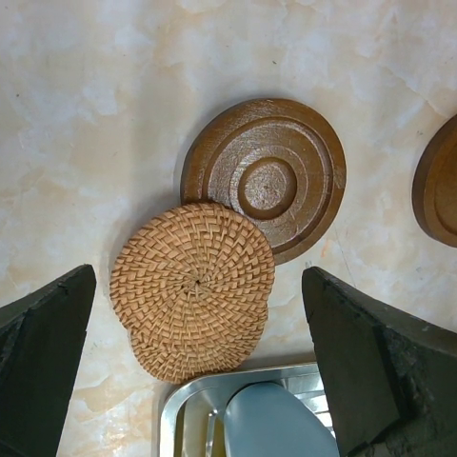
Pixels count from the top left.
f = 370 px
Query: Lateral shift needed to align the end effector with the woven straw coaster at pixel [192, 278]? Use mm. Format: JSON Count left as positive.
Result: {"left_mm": 4}
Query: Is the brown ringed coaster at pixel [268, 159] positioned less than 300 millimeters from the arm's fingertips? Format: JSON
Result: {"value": true}
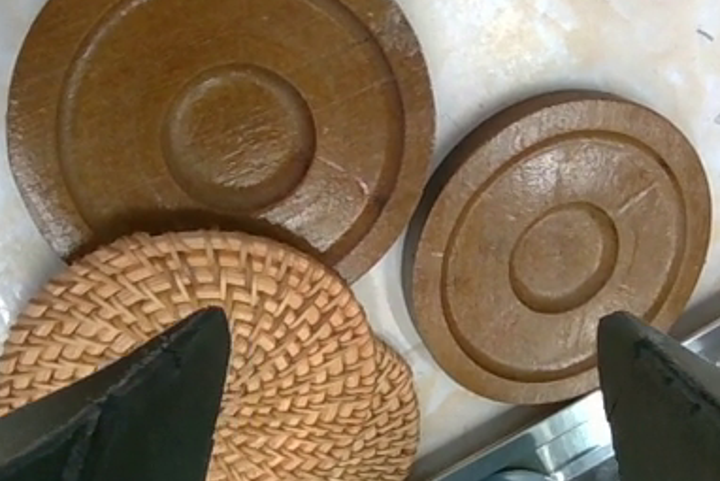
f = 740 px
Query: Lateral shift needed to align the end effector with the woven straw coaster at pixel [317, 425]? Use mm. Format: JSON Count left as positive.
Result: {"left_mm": 30}
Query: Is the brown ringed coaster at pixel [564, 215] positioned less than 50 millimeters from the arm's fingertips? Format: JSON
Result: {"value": false}
